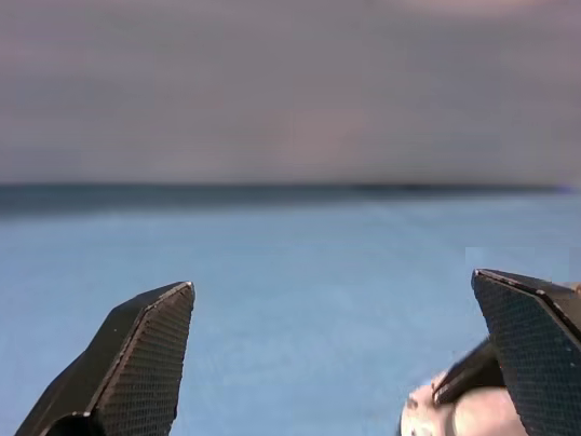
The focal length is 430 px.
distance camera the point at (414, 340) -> 26.6 centimetres.
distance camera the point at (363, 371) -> 23.4 centimetres.
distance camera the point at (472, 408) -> 16.3 centimetres.
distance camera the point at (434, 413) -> 16.6 centimetres.
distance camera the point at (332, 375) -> 22.8 centimetres.
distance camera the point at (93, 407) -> 6.0 centimetres.
